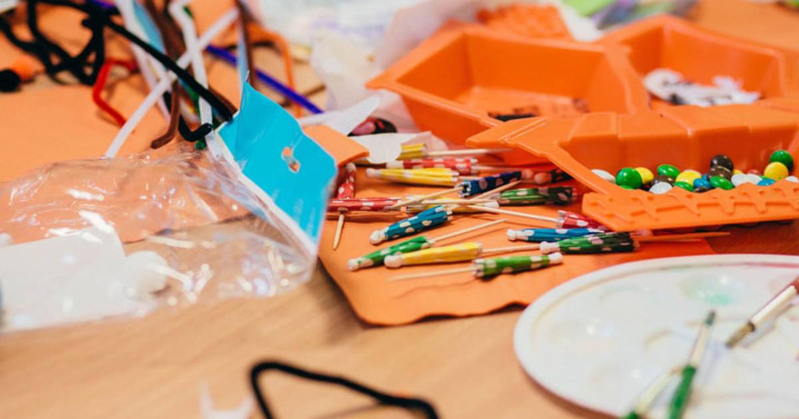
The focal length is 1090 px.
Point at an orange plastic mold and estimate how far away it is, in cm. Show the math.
Pixel: (507, 80)
Opposite edges: (367, 84), (636, 78)
Apparent span = sqrt((636 - 367)**2 + (84 - 78)**2) = 269 px
Actual span ~ 19.2 cm
Depth = focal length * actual span / apparent span = 1090 * 19.2 / 269 = 77.8 cm
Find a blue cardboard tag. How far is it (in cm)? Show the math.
Pixel: (282, 160)
Opposite edges: (242, 92), (320, 234)
Apparent span = sqrt((320 - 242)**2 + (234 - 92)**2) = 162 px
Actual span ~ 9.1 cm
Depth = focal length * actual span / apparent span = 1090 * 9.1 / 162 = 61.2 cm
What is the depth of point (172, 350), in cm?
56.3
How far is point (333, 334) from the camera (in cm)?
57.5
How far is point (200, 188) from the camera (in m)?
0.639
